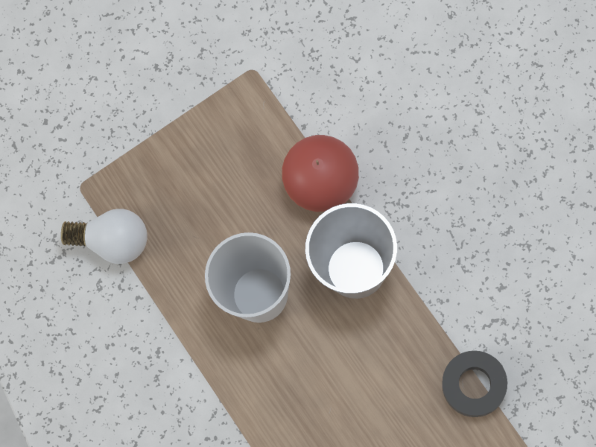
Depth reading at the cup at (351, 249) (m)? Leave out the unit.
=> 1.55
Checking: how far is the surface at (311, 151) from my camera right now (m)? Leave out the unit.
=> 1.51
Now find how far the surface at (387, 236) is from the cup at (351, 249). Measure in m. Leave out the unit.
=> 0.09
Estimate the camera's range to the bulb at (109, 235). Measure in m. Leave out the unit.
=> 1.52
How far from the camera would you say the surface at (381, 224) is (m)? Leave out the unit.
=> 1.46
Is the surface at (476, 288) less than 2 metres away from where the picture was taken?
=> Yes
What depth does the camera see the surface at (71, 436) at (m)? Leave out the unit.
=> 1.54
Give the depth of the surface at (387, 236) relative to the camera. Measure in m. Leave out the unit.
=> 1.47
